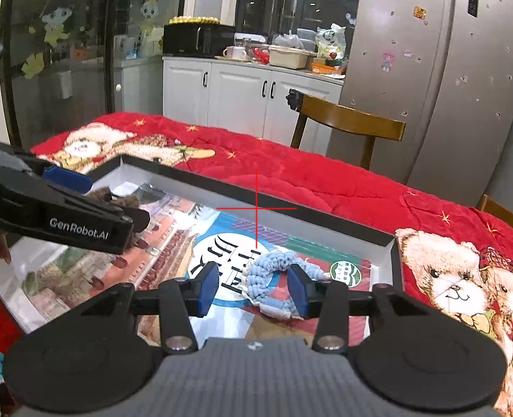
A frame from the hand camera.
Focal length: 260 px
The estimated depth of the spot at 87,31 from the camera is 108 centimetres.
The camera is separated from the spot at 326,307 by 8 centimetres.
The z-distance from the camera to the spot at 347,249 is 23 centimetres.
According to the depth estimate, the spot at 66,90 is 118 centimetres from the camera.
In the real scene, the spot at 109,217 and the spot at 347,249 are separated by 20 centimetres, point to point.
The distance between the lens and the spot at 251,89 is 157 centimetres.
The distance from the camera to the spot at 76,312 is 6 centimetres.
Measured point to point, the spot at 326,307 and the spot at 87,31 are 187 centimetres apart.
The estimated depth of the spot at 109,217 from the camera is 12 centimetres.
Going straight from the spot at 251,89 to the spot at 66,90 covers 123 centimetres.
